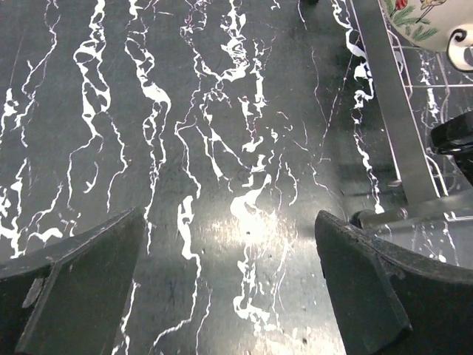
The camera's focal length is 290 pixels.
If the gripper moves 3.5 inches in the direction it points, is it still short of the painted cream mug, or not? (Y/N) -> Y
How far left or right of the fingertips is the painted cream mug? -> Right 6.8 inches
